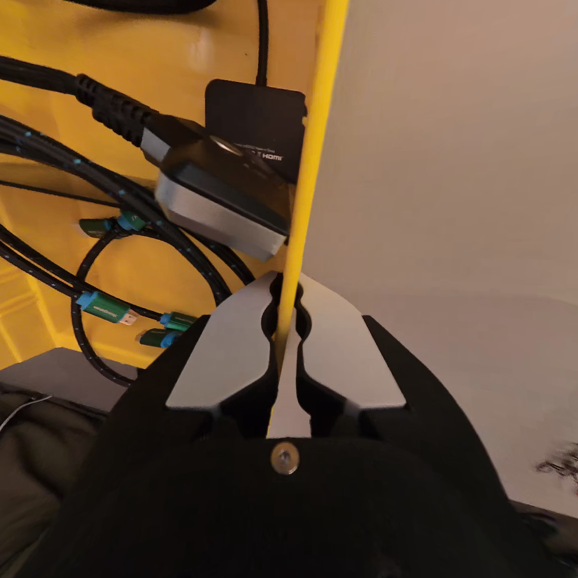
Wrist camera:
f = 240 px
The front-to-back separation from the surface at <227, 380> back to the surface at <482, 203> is 3.2 inches.
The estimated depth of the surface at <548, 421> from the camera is 9.8 inches.
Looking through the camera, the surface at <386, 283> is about 7.4 inches away.
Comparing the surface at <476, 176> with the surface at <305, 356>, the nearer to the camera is the surface at <305, 356>.
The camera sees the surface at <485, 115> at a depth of 5.2 inches.
